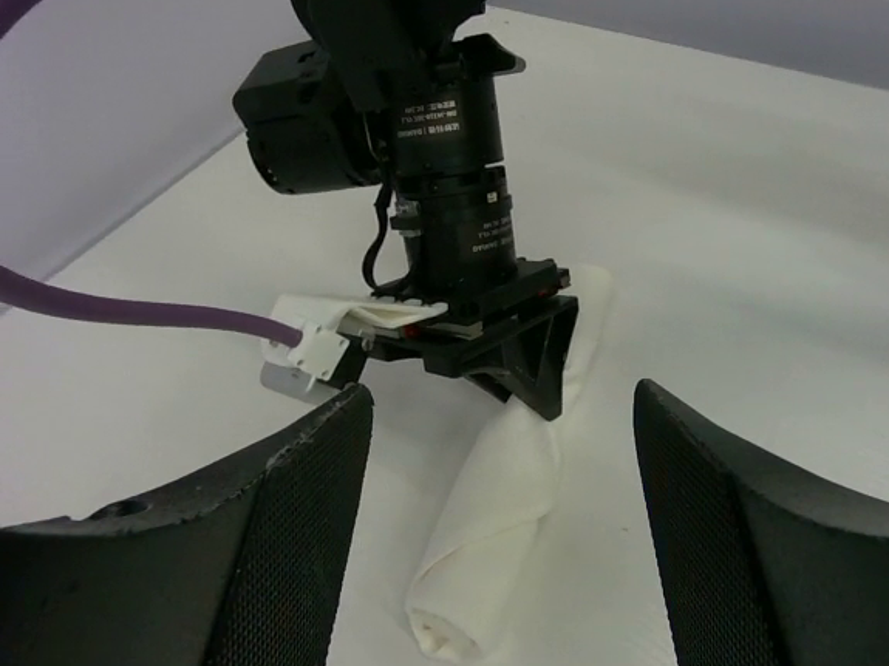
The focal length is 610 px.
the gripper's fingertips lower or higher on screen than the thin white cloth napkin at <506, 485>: Higher.
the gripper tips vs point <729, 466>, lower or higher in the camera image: Higher.
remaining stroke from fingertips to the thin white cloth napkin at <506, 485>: 0.067 metres.
